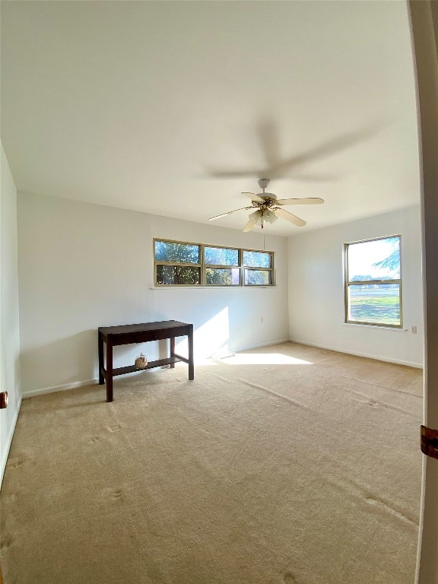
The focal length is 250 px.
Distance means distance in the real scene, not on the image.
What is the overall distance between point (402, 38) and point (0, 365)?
10.2ft

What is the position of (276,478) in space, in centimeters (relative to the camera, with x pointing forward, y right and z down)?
(163, 38, 123)

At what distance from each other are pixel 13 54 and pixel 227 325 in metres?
4.12

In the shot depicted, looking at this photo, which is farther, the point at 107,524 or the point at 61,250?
the point at 61,250

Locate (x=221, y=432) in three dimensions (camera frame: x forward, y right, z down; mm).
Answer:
(2166, 23, 1226)

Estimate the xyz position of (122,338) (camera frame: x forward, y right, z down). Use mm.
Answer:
(2896, -1133, 546)

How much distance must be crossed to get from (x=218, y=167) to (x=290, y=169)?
72 cm

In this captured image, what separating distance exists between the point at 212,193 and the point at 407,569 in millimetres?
3248

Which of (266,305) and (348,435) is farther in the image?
(266,305)

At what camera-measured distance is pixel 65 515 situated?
139 centimetres

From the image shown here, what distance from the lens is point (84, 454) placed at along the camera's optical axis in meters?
1.90

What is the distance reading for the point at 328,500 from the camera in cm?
146

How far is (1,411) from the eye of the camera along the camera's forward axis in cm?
181

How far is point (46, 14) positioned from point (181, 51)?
60 centimetres

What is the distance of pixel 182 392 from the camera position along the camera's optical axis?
9.87 feet

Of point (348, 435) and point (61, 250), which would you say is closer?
point (348, 435)

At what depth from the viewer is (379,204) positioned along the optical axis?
11.8 ft

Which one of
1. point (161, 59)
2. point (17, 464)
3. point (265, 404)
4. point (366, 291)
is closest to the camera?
point (161, 59)

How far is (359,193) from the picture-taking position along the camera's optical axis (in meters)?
3.14

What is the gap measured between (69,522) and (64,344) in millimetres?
2220

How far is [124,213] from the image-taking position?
363 centimetres

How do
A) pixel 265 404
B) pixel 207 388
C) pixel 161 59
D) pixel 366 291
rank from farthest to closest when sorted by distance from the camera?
pixel 366 291 > pixel 207 388 > pixel 265 404 > pixel 161 59

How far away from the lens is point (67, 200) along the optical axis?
3.22m
